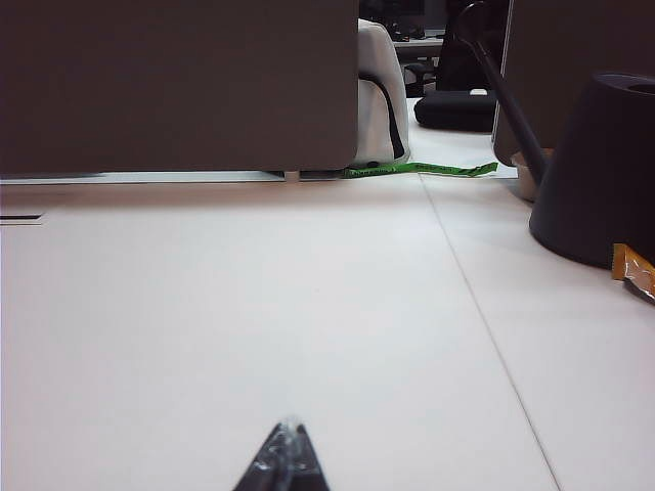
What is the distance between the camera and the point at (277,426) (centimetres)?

approx. 29.7 cm

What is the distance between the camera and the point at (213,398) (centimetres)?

approx. 32.1 cm

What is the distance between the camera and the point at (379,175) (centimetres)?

approx. 73.2 cm

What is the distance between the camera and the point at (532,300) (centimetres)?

approx. 41.3 cm

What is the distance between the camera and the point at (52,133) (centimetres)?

approx. 68.4 cm

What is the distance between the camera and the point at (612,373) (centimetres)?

approx. 32.9 cm

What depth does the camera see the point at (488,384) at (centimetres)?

approx. 32.4 cm

